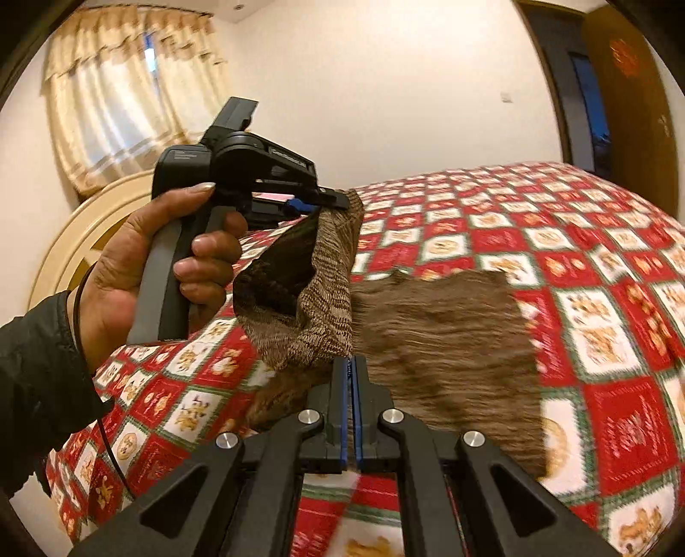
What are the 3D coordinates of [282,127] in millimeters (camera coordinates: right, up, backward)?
(-519, 1371, -1811)

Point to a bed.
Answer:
(600, 266)

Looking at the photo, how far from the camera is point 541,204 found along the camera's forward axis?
448 mm

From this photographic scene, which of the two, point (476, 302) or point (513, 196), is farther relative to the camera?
point (513, 196)

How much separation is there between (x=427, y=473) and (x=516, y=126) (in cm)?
235.2

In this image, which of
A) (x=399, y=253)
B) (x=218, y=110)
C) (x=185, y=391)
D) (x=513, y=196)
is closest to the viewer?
(x=185, y=391)

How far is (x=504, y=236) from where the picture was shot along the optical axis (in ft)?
1.217

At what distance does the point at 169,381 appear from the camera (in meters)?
0.323

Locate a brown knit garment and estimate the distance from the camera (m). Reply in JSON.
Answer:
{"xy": [445, 326], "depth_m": 0.244}

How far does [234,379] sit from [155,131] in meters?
1.473

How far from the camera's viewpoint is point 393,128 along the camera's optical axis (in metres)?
1.698

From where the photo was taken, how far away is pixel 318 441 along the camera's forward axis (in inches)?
2.89

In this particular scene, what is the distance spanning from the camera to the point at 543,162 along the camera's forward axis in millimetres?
808

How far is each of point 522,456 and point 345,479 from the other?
0.123 metres

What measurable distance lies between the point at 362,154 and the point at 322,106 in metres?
0.519

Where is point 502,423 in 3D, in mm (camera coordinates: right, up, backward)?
(107, -87, -140)

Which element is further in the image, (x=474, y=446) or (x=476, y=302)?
(x=476, y=302)

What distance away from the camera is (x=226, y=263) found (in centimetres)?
14.7

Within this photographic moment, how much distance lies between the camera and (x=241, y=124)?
0.147 meters
